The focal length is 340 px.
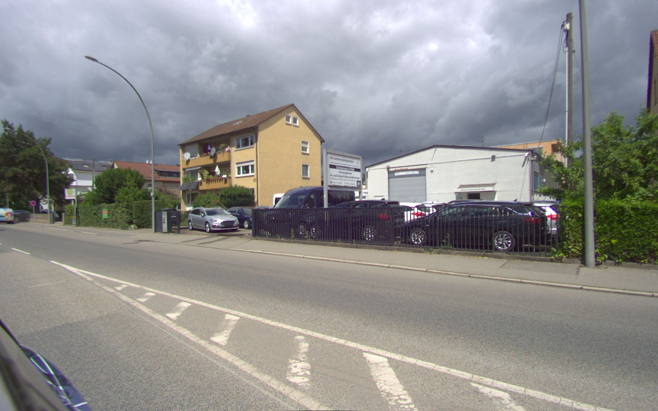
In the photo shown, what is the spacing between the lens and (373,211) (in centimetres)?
1190

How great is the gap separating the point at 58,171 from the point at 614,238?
5687 centimetres

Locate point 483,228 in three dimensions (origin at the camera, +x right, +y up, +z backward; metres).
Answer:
(4.70, -0.71, -10.05)

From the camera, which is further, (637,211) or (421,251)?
(421,251)

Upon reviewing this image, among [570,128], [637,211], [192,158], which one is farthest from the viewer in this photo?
[192,158]

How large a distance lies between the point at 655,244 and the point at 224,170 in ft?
122

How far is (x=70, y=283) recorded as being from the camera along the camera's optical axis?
6.93 m

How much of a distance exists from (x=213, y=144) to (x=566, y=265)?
1517 inches

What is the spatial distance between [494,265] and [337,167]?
752cm

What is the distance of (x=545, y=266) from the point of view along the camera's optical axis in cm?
797

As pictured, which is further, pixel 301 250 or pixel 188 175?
pixel 188 175

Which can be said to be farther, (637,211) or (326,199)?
(326,199)

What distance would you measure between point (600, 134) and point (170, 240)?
1778cm

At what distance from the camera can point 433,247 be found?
35.6 ft

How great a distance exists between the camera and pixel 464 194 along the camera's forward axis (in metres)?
29.8

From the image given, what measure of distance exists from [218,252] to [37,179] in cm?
5221

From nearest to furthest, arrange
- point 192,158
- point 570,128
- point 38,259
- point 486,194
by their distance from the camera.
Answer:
point 570,128, point 38,259, point 486,194, point 192,158

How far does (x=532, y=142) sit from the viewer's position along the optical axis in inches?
1938

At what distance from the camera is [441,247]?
402 inches

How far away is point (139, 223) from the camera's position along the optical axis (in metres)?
25.0

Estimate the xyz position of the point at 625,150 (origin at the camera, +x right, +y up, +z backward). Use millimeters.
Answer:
(6622, 1154, -7501)

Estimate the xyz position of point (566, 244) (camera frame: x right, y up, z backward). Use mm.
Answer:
(7017, -1139, -9894)

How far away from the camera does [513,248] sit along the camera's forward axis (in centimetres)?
970
